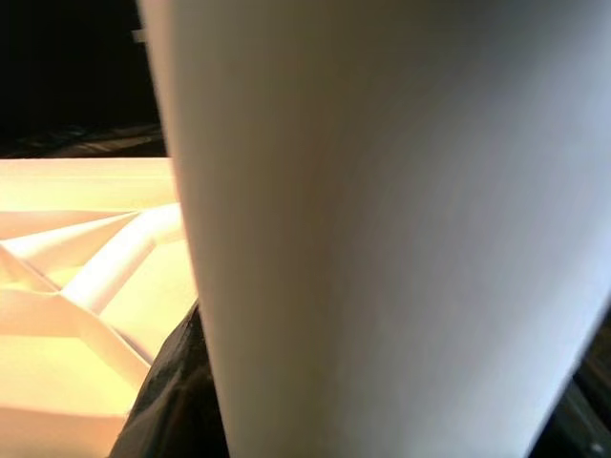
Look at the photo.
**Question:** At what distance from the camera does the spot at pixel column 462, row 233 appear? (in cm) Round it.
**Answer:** 5 centimeters

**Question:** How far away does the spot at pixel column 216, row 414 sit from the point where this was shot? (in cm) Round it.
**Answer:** 6 centimeters

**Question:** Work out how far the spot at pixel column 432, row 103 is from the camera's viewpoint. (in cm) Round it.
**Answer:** 4 centimeters

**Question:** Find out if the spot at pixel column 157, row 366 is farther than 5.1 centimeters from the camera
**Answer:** yes

